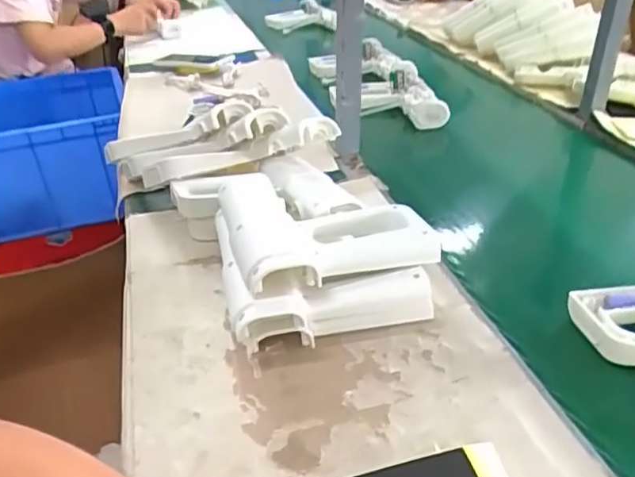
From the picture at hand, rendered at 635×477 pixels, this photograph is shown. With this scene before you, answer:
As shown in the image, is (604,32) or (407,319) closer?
(407,319)

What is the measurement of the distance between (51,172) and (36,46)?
0.423 meters

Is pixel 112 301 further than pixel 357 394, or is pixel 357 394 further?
pixel 112 301

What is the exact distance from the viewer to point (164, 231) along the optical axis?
767 millimetres

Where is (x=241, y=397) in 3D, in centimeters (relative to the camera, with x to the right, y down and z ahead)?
(-6.5, 13.5, 52.1)

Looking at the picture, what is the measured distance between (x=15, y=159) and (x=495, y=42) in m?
1.034

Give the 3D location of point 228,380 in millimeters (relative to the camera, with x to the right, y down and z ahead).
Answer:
(-78, 125, 540)

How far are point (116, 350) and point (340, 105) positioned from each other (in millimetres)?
686

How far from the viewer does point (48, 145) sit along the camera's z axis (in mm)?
1233

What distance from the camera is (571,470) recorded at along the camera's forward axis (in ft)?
1.460

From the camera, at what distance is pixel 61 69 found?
1.613 metres

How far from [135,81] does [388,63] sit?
0.571 metres

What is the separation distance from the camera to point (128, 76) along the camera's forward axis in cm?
138.2

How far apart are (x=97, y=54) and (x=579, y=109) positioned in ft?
3.999

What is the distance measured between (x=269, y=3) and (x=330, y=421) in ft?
7.619

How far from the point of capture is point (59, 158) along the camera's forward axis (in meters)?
1.253

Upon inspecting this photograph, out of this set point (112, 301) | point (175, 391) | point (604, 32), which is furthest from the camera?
point (112, 301)

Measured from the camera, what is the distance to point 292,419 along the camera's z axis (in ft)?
1.636

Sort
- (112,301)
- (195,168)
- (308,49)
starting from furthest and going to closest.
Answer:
1. (308,49)
2. (112,301)
3. (195,168)

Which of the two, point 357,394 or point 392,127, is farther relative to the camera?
point 392,127

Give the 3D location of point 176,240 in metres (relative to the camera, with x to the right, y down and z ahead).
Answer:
(-0.173, 0.002, 0.748)

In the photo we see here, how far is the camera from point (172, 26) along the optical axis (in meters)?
1.633

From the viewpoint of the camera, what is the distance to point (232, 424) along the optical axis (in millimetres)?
498
